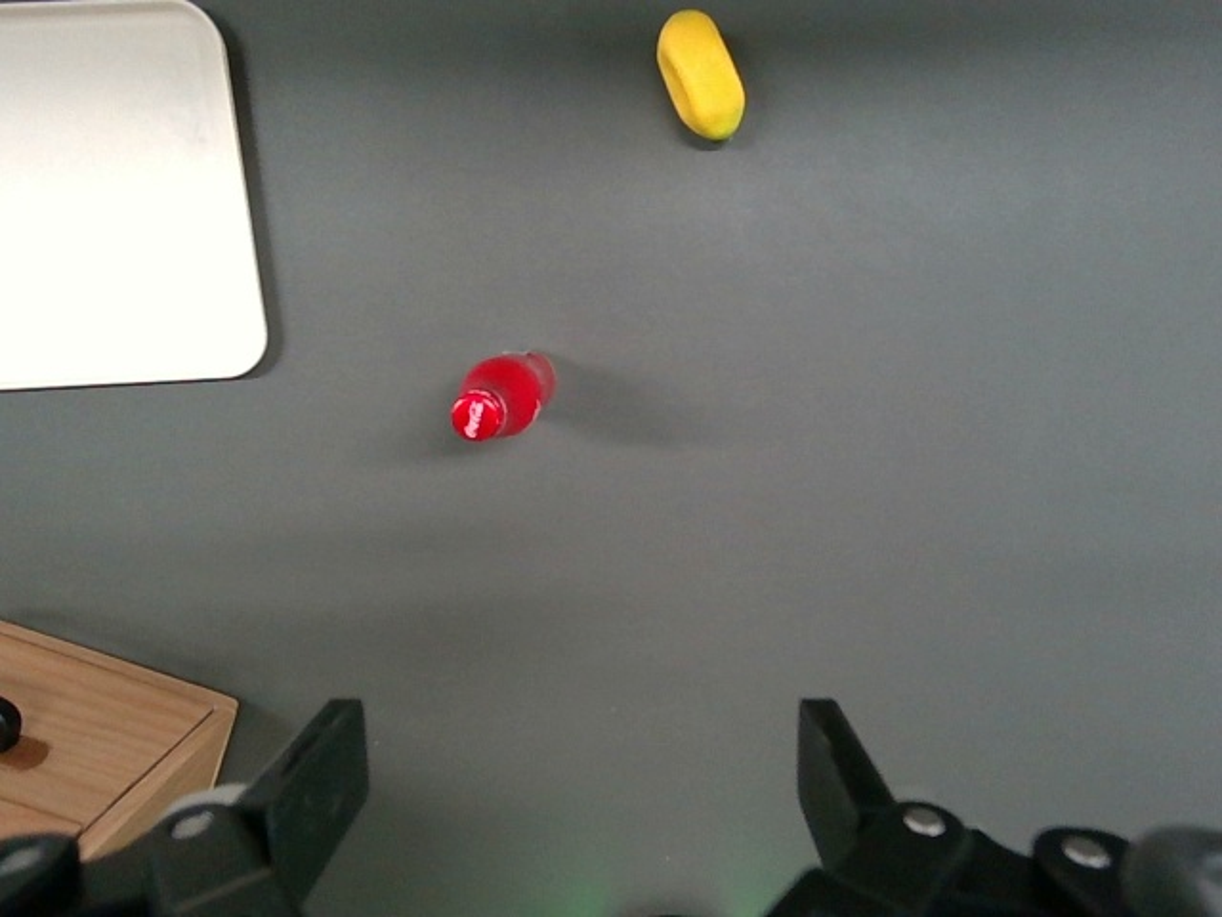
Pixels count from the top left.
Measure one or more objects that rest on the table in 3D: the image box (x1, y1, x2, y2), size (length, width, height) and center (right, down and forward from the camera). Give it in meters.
1. red bottle: [451, 353, 556, 441], [0.045, 0.040, 0.181], [-0.064, -0.048, 0.494] m
2. yellow mango: [657, 10, 745, 141], [0.079, 0.044, 0.070], [0.059, -0.258, 0.505] m

